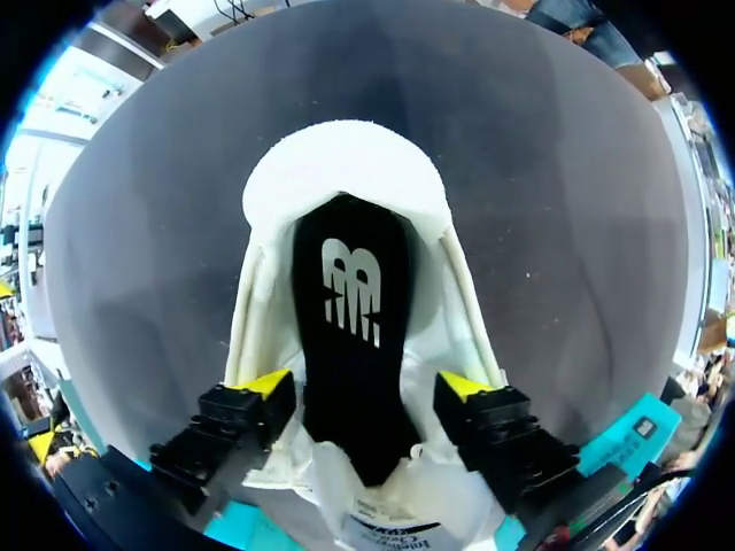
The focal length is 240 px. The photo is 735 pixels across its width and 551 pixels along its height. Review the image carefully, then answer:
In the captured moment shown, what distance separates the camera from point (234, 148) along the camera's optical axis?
6.10 inches

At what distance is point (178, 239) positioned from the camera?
0.166 m

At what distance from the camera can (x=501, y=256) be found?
164 mm

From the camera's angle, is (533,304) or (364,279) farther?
(533,304)

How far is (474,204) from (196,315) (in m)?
0.245

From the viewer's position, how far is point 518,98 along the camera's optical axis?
142mm

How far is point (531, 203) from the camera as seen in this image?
0.516 feet

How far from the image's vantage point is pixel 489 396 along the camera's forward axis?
69 mm

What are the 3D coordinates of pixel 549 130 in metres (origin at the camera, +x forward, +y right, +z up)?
(0.145, 0.173, 0.142)

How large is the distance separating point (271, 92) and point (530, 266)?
0.849ft

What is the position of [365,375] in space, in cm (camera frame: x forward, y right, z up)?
(12.3, 0.0, -5.1)

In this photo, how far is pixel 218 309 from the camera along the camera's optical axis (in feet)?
0.571

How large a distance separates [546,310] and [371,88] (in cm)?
23.5

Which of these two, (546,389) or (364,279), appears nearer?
(364,279)

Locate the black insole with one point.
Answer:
(350,333)

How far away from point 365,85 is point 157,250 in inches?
9.28

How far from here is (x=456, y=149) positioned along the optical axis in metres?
0.153

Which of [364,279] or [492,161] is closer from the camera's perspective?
[364,279]
